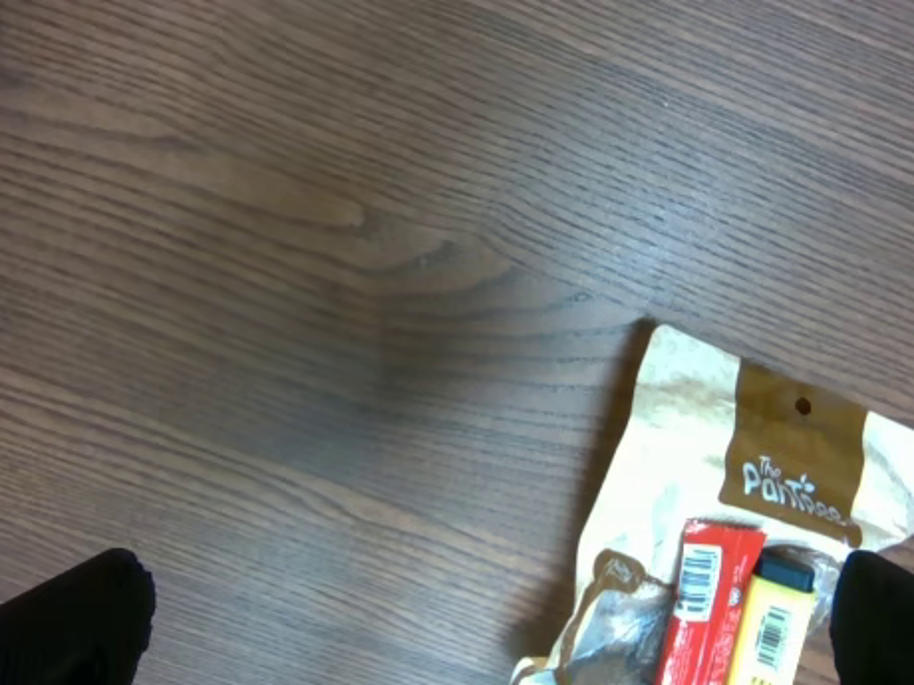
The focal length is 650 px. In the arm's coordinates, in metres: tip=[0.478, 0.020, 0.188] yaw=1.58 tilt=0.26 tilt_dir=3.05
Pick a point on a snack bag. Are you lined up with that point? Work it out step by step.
Snack bag: at (752, 449)
Spot straight below the gripper: (464, 351)
Error right in the image ≈ 0.117 m
Error up in the image ≈ -0.034 m
Image right, in the arm's axes = (cos(yaw), sin(yaw)) = (cos(1.58), sin(1.58)) = (-0.009, 1.000)
Image up, in the arm's axes = (-sin(yaw), cos(yaw)) = (-1.000, -0.009)
Move = error right × image right + error up × image up = 0.117 × (-0.009, 1.000) + (-0.034) × (-1.000, -0.009) = (0.033, 0.117) m
New position = tip + move = (0.478, 0.020) + (0.033, 0.117) = (0.511, 0.137) m
Distance to move = √(0.033² + 0.117²) = 0.122 m
Lined up (within 0.02 m)? 0.122 ≥ 0.02, so no
